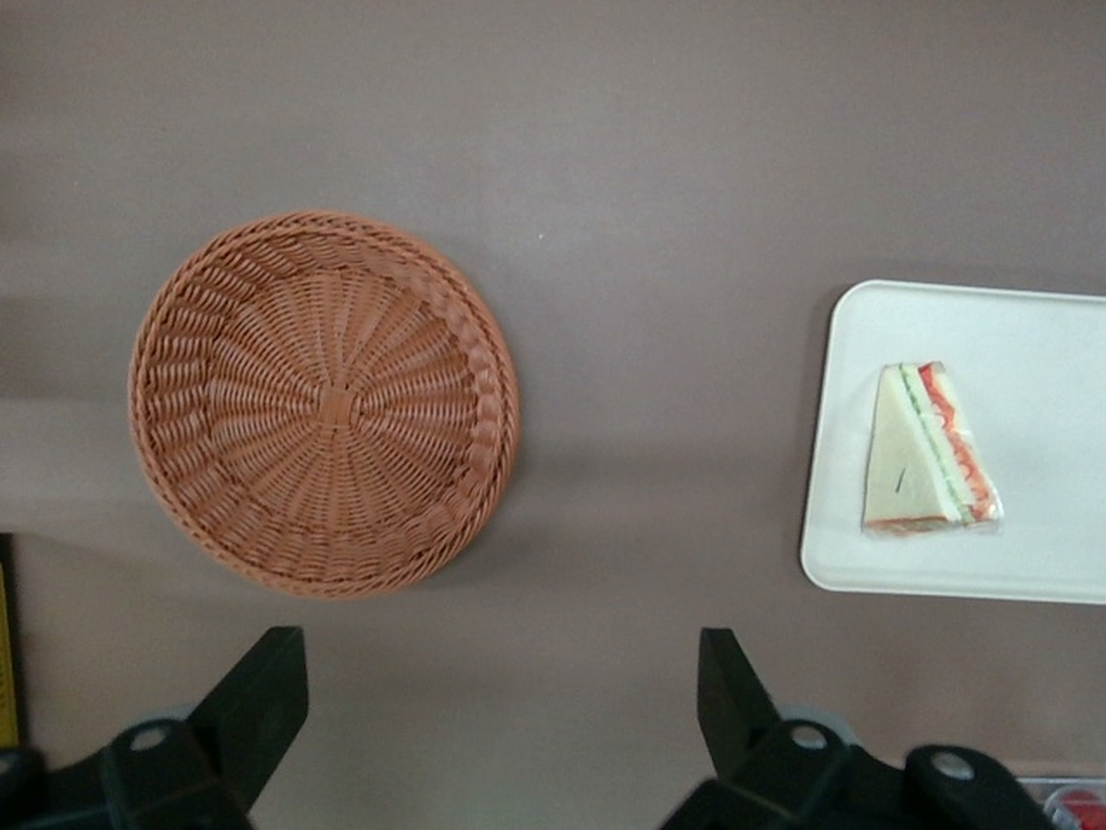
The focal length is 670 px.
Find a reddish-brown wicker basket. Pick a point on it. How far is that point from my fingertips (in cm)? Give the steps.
Where the fingertips would meet: at (507, 638), depth ≈ 16.3 cm
Reddish-brown wicker basket: at (324, 389), depth ≈ 53.9 cm
Forward = object depth − fingertip depth = 53.9 − 16.3 = 37.6 cm
Right of the fingertips ≈ -17.6 cm
Down from the fingertips ≈ -8.0 cm
Straight-line distance = √(forward² + right² + down²) = √(37.6² + (-17.6)² + (-8.0)²) = 42.3 cm
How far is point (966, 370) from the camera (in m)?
0.562
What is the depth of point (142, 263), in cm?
53.3
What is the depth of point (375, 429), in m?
0.545
